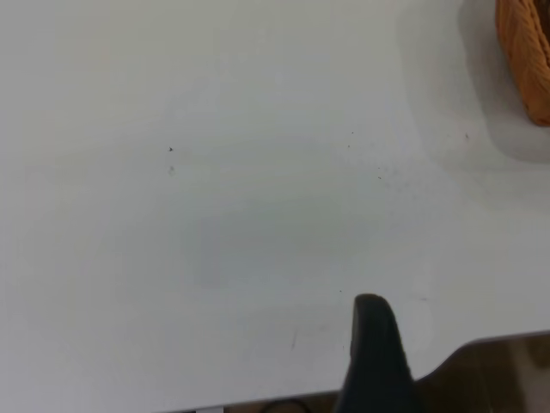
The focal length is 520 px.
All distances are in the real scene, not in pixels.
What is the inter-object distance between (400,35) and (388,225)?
209 millimetres

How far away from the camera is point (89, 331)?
0.419 metres

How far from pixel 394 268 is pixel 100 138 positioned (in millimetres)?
290

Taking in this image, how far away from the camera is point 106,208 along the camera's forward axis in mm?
461

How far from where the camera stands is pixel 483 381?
0.946 meters

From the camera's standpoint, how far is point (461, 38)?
1.749 feet

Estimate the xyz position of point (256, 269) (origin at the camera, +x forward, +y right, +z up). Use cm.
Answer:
(43.8, -2.0, -4.8)

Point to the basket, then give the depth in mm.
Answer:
[526,52], 448 mm

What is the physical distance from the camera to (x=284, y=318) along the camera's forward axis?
422mm

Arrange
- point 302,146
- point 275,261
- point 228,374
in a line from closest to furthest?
1. point 228,374
2. point 275,261
3. point 302,146

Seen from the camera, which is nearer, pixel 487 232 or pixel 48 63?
pixel 487 232

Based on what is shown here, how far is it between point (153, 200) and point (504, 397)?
0.778 m

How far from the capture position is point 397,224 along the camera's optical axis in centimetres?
45.4

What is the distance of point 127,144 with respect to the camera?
19.18 inches

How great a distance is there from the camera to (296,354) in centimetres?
41.0

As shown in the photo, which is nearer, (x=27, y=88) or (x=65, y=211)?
(x=65, y=211)

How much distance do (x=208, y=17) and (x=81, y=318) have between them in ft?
1.057

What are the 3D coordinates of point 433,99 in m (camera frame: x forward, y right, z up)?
(0.505, 0.145, 0.108)
